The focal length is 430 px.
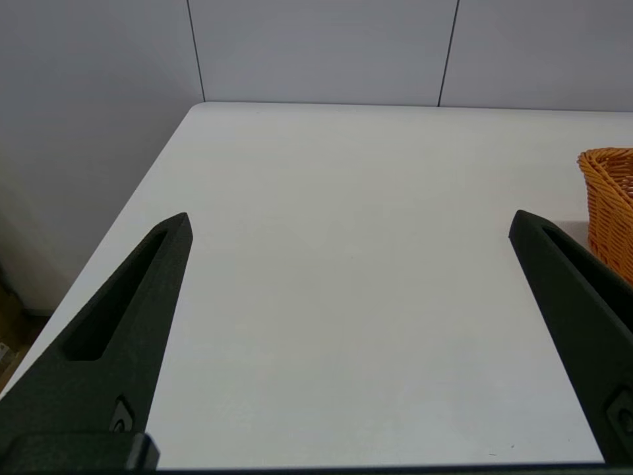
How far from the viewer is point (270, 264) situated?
1.359ft

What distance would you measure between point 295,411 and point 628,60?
748mm

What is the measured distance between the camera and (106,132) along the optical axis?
0.766 metres

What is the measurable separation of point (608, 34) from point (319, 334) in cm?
65.9

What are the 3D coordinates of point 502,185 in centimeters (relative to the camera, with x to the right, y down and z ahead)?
(23.7, -6.7, 53.6)

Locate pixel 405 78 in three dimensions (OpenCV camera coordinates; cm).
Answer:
(14.5, -25.8, 68.8)

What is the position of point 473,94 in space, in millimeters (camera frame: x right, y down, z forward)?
(261, -239, 704)

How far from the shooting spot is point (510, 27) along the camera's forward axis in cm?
63.4

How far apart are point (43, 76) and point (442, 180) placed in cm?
65.7

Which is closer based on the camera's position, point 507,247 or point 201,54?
point 507,247

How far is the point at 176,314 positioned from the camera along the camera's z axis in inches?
14.15

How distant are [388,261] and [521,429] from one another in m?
0.186

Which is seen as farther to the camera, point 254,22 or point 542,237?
point 254,22

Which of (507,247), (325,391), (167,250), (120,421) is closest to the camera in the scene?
(120,421)

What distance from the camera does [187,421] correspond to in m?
0.291

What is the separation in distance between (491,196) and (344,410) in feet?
1.110

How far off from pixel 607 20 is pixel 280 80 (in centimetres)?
50.4

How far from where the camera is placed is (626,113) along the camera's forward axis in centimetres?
72.4

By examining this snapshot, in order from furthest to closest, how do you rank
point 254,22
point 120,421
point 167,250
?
point 254,22
point 167,250
point 120,421

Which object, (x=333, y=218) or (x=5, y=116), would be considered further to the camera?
(x=5, y=116)

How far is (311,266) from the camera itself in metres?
0.413

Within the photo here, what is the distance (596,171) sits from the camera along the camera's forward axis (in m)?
0.395

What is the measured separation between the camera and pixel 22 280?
3.448ft
